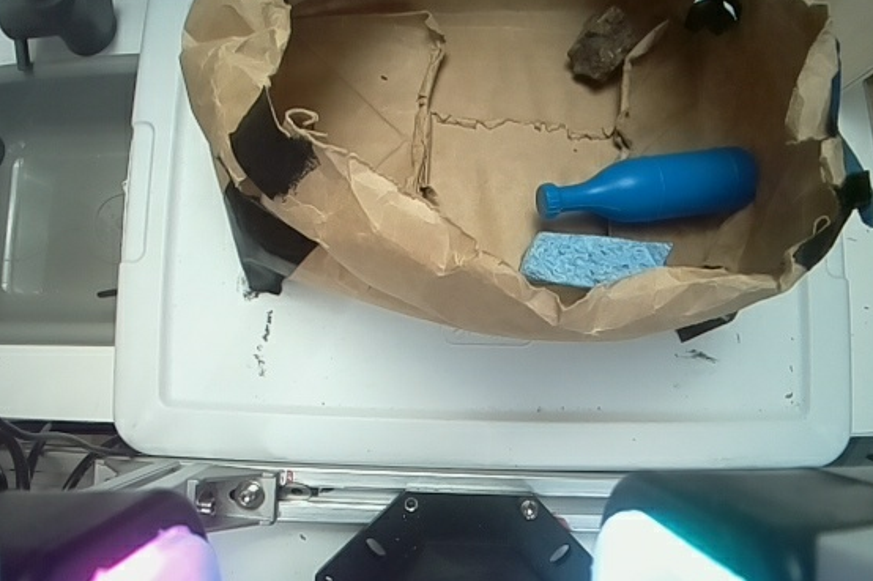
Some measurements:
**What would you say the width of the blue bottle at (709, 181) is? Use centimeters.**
3.1 centimeters

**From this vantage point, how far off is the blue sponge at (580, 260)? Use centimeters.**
25.3 centimeters

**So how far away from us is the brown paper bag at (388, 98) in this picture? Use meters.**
0.287 meters

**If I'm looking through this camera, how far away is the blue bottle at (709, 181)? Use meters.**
0.249 meters

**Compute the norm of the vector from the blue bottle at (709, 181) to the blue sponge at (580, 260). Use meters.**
0.076 meters

